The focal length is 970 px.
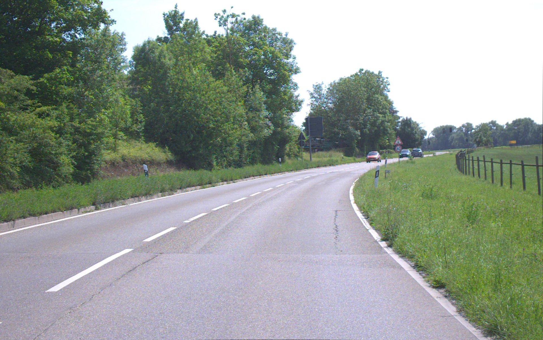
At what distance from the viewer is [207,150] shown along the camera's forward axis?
6191 cm

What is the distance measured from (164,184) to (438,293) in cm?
2463

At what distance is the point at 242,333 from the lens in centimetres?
802

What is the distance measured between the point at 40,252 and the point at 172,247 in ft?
6.82

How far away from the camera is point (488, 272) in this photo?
1052 centimetres

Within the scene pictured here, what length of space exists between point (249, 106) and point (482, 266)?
60.5 meters

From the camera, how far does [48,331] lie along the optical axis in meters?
8.08

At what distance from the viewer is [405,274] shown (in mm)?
11925

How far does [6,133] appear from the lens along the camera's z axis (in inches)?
1266

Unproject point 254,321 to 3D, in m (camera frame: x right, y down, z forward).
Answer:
(-0.13, 1.35, 8.55)

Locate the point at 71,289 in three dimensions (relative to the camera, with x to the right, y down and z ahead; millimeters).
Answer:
(-2140, 1317, 10453)

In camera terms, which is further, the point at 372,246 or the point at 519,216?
the point at 519,216

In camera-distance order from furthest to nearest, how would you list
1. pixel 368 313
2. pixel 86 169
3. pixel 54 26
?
pixel 54 26 > pixel 86 169 > pixel 368 313

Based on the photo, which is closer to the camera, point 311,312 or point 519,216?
point 311,312

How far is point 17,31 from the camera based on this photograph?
40922mm

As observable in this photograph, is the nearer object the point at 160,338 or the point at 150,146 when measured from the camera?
the point at 160,338

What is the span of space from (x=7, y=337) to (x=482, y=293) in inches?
173

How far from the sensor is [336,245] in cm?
1562

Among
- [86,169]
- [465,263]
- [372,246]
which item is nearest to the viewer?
[465,263]

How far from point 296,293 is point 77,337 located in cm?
316

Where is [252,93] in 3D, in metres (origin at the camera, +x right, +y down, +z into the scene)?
(-1.35, -5.75, 76.78)

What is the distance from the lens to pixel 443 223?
54.7 ft

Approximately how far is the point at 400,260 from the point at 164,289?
161 inches
